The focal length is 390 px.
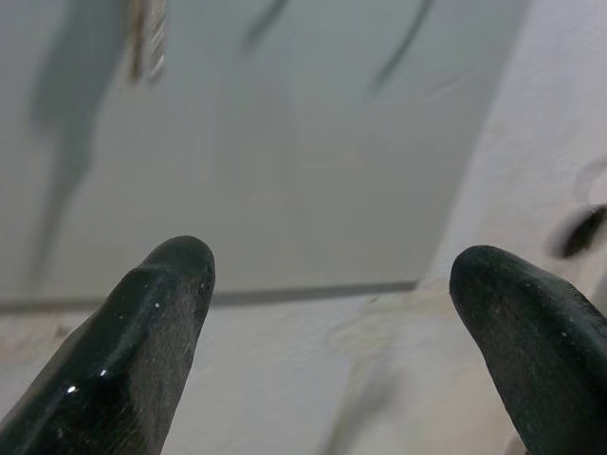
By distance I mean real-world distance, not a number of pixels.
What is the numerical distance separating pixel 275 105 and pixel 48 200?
9.1 cm

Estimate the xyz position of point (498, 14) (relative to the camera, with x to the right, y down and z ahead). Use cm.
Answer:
(9.3, -10.4, 18.7)

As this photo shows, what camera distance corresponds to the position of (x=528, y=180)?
26.4 centimetres

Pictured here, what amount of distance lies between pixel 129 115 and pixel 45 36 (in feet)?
0.103

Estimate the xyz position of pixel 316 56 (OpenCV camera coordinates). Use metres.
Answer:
(0.003, -0.069, 0.154)

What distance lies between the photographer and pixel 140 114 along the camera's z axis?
135mm

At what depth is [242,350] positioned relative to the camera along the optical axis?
209 mm

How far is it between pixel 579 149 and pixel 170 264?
307mm

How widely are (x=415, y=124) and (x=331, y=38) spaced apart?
6.4 centimetres

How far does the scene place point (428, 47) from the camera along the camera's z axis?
176 millimetres

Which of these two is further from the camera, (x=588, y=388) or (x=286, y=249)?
(x=286, y=249)

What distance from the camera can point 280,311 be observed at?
0.209 meters

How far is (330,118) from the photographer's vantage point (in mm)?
169

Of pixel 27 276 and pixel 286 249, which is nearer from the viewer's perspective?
pixel 27 276

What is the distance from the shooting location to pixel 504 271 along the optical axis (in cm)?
8.2

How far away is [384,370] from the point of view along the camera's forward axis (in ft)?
0.922

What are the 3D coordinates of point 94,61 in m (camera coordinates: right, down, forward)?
(-0.069, -0.053, 0.123)

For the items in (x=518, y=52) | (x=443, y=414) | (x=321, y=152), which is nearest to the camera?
(x=321, y=152)

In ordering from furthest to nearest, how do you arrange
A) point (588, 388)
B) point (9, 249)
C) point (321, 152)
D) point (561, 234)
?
1. point (561, 234)
2. point (321, 152)
3. point (9, 249)
4. point (588, 388)

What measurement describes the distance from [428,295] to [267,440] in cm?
14.5

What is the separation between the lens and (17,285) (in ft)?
0.468

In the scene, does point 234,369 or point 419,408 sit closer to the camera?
point 234,369

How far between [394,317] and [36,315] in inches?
7.85
